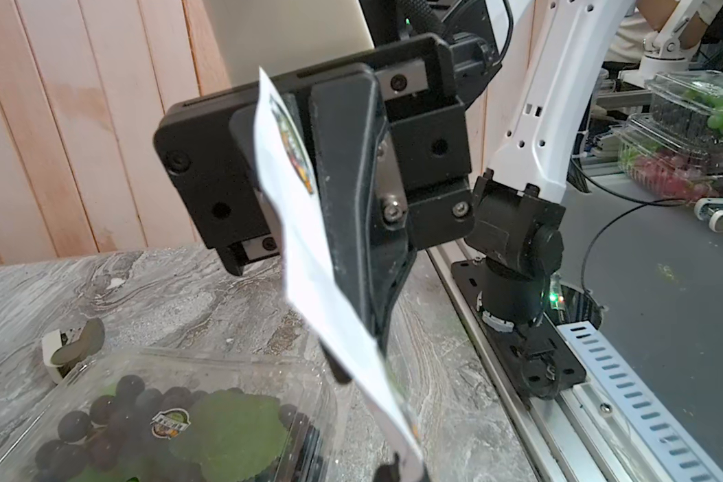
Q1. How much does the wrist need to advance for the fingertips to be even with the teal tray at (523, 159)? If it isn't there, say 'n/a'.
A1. n/a

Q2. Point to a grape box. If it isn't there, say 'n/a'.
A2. (153, 467)

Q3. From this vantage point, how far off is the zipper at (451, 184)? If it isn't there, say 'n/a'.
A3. n/a

